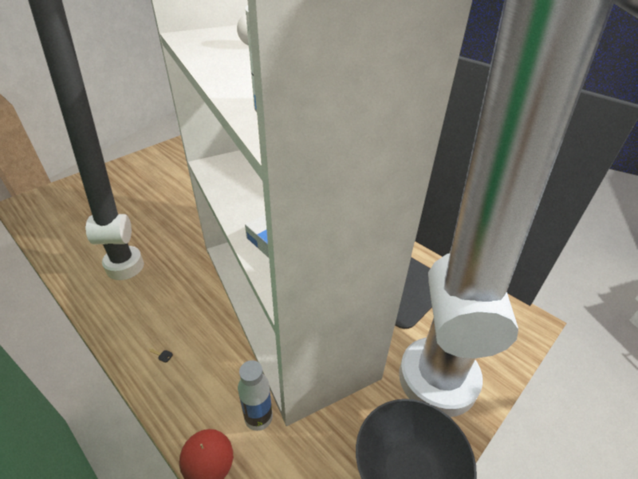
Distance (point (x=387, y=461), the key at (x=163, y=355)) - 401mm.
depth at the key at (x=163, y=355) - 698mm.
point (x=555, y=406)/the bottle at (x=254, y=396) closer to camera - The bottle at (x=254, y=396).
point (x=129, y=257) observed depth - 824mm.
